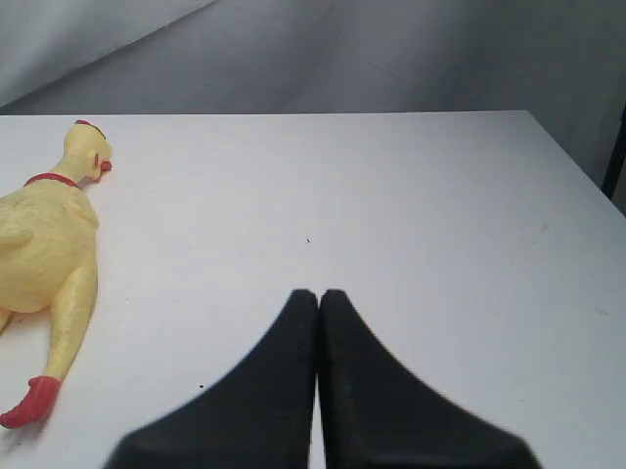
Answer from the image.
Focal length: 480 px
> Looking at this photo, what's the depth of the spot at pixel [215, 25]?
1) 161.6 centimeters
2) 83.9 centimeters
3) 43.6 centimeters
2
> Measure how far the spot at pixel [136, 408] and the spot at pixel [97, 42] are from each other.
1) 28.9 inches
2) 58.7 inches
1
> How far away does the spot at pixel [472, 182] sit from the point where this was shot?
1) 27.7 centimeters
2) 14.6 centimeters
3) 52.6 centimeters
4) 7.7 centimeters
3
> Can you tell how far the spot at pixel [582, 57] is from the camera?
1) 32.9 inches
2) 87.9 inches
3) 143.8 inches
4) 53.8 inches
1
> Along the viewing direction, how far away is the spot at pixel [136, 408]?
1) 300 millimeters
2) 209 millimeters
1
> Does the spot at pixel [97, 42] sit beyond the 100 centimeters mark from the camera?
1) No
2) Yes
1
